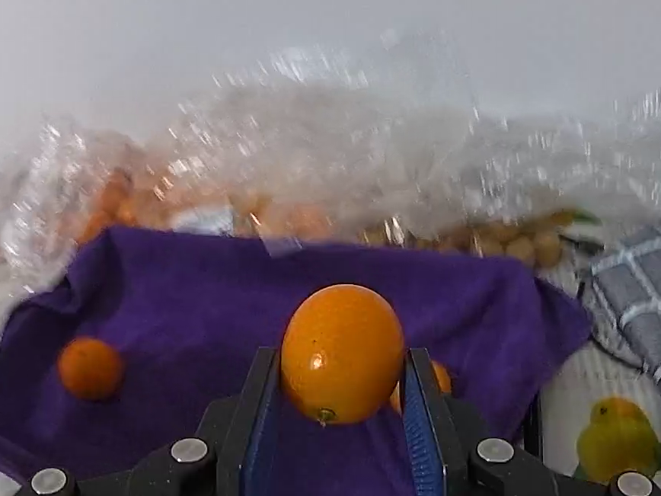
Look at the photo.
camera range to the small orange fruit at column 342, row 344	0.11 m
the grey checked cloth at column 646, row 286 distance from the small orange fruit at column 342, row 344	0.24 m
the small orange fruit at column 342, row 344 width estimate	0.03 m
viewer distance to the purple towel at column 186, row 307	0.32 m
